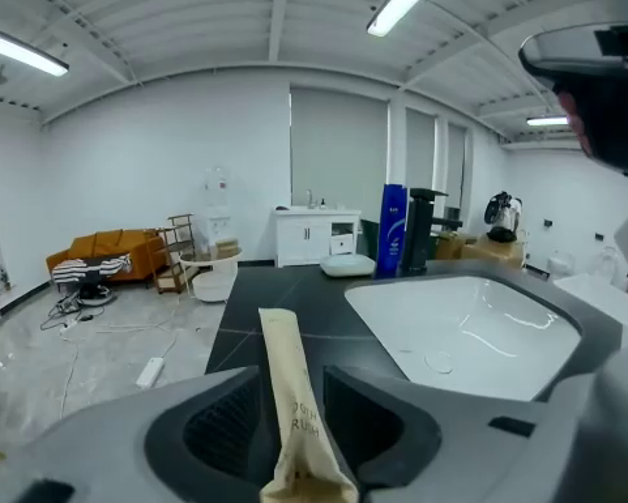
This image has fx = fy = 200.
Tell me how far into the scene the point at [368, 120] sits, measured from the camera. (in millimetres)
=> 2815 millimetres
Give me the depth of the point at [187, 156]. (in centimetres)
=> 222.6 centimetres
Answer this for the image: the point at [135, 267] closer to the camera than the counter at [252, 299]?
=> nope
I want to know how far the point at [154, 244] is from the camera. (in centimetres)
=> 205.0 centimetres
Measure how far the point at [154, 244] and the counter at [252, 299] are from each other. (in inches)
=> 102.5 inches
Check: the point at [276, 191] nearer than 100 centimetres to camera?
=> nope
